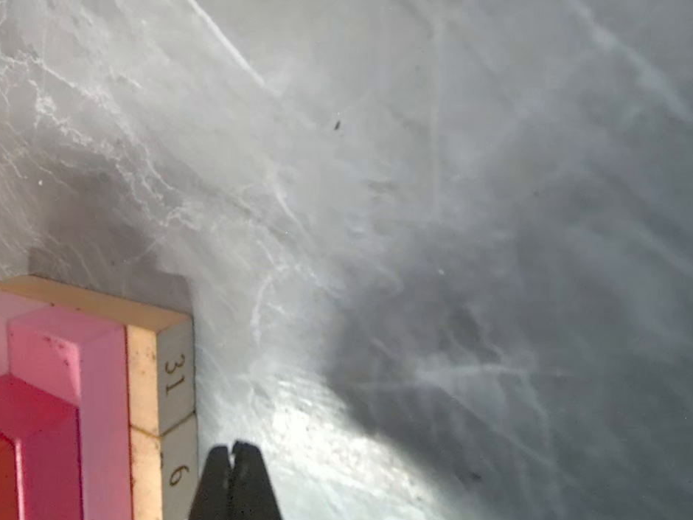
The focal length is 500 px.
> Work out how far point (609,86) is from the camera's viewpoint.
8.6 centimeters
> Camera distance of point (28,302)?
12.8 centimeters
> Say the depth of point (103,393).
11.3 centimeters
